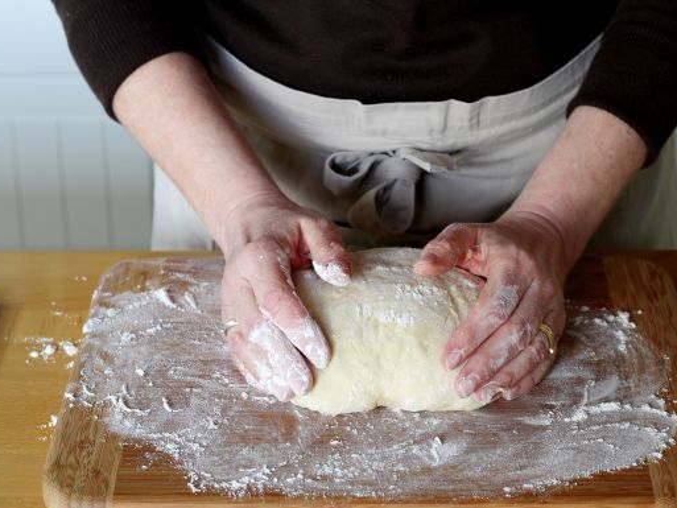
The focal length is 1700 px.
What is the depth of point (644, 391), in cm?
144.0
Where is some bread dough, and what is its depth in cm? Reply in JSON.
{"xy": [387, 334], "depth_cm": 142.7}
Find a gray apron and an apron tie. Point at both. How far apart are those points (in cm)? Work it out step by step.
Gray apron: at (411, 161), depth ≈ 161.5 cm
Apron tie: at (382, 185), depth ≈ 162.6 cm
Offset across the image ≈ 3.5 cm
Depth offset = 162.6 - 161.5 = 1.1 cm
Straight-line distance = √(offset across the image² + depth offset²) = √(3.5² + 1.1²) = 3.7 cm
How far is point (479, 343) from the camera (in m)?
1.42
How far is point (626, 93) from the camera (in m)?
1.55
